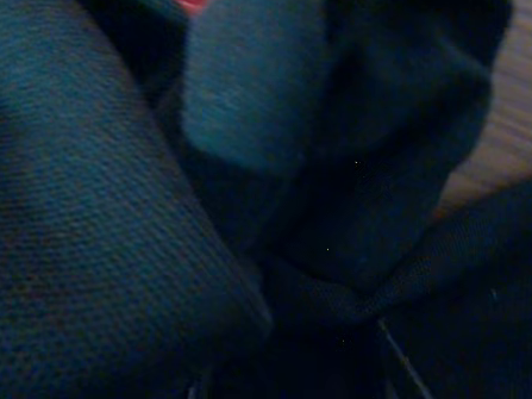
Depth-wise, along the approach, the black garment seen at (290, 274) lies in front of the fingers by 1.2 centimeters.
In the gripper frame, the vertical correction needed to align with the black garment is 0.5 centimeters up.
Measured left/right from the fingertips, the black garment sits 0.3 centimeters right.
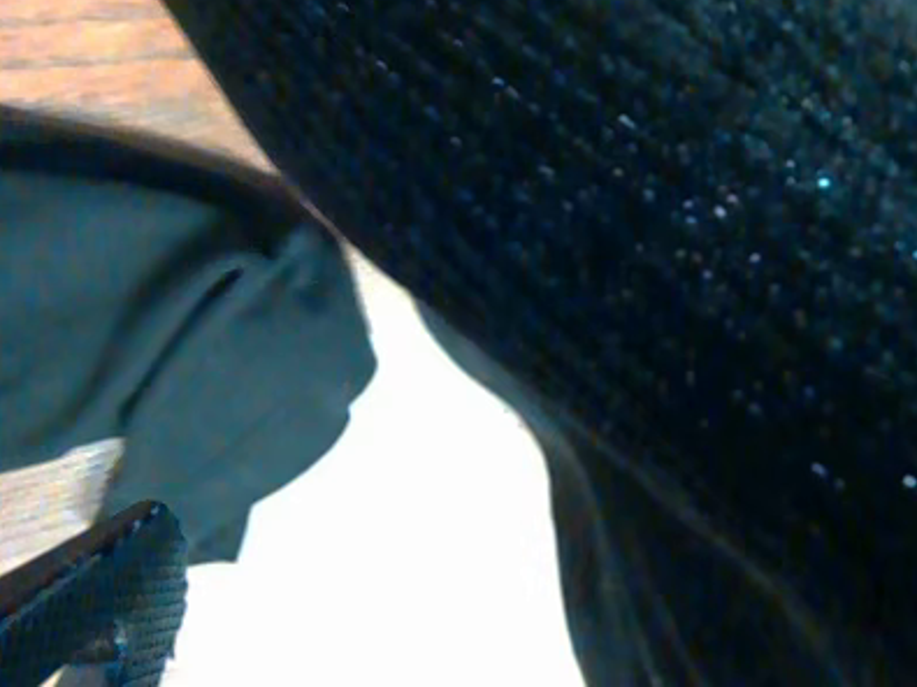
Depth-wise, along the approach, the black garment seen at (61, 291) lies in front of the fingers by 13.5 centimeters.
Measured left/right from the fingertips, the black garment seen at (61, 291) sits 14.5 centimeters left.
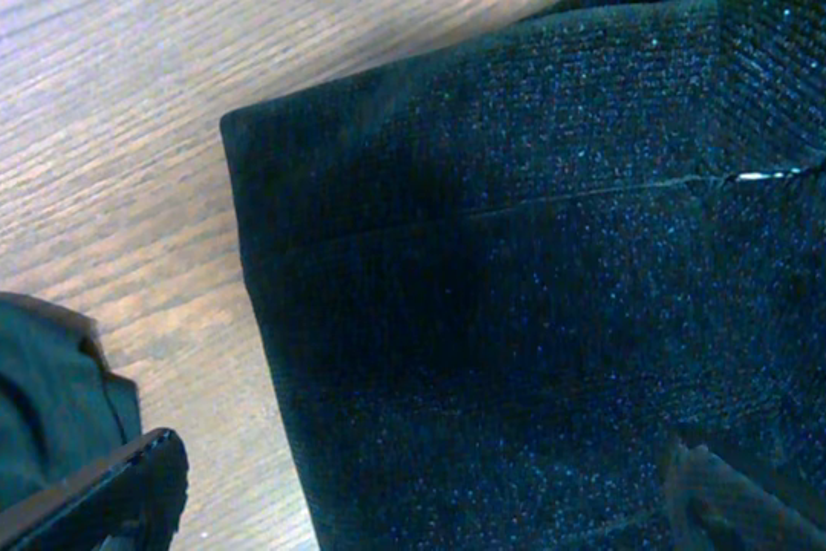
Depth-wise, along the approach, the dark cloth seen at (29, 412) lies in front of the fingers by 10.6 centimeters.
Measured left/right from the fingertips, the dark cloth seen at (29, 412) sits 17.7 centimeters left.
